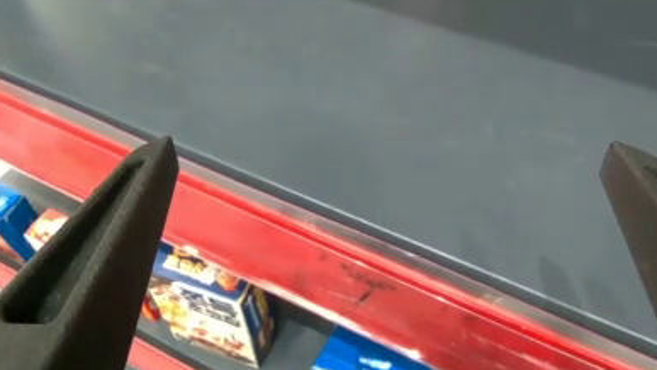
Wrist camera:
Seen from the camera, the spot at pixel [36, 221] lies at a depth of 25 inches.
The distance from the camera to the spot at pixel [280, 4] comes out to 14 inches.
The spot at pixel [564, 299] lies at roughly 9 inches from the camera.
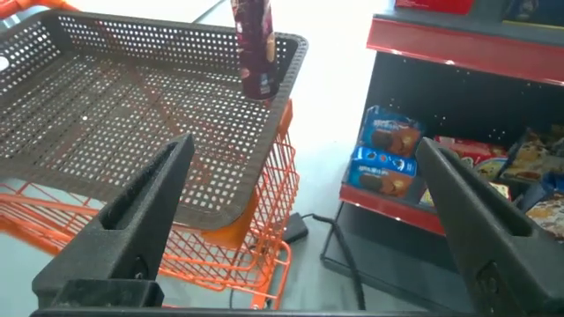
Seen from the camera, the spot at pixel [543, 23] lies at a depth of 15 inches.
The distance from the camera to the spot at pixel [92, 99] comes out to 20 inches.
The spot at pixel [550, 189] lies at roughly 21 inches from the camera.
